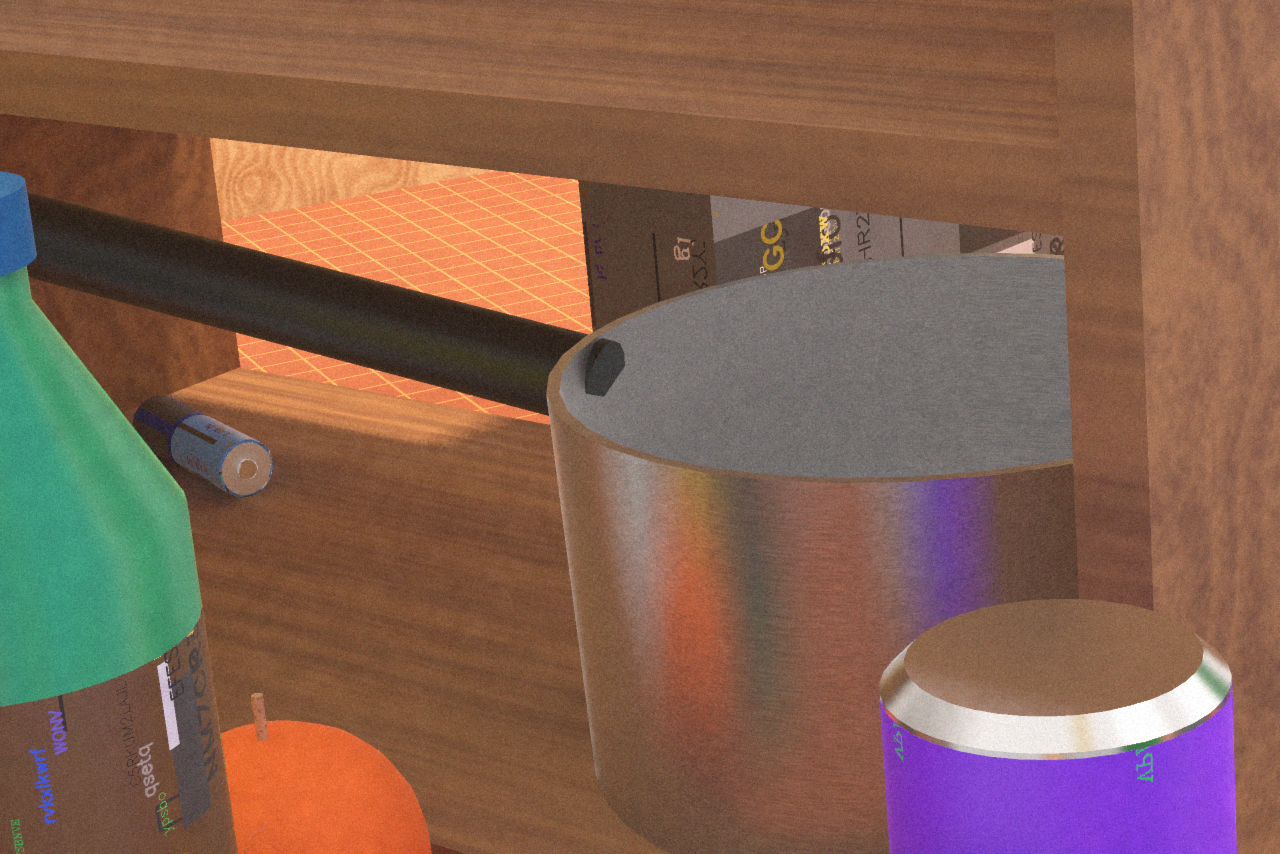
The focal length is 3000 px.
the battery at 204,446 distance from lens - 92.3 centimetres.
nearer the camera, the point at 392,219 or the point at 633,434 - The point at 633,434.
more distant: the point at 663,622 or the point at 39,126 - The point at 39,126.
